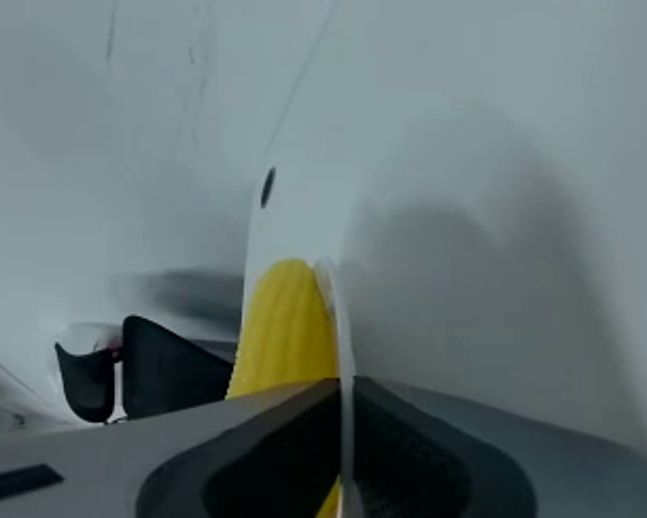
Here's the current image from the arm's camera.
Between pixel (406, 15) and pixel (573, 47), which is at greater depth? pixel (406, 15)
does pixel (370, 15) sit further than 500 mm away from the lens
(yes/no) No
In this image, which is closer: pixel (387, 96) or pixel (187, 327)? pixel (387, 96)
Depth of pixel (499, 226) from the viewer (mm)? No need to be exact. Digits only. 103
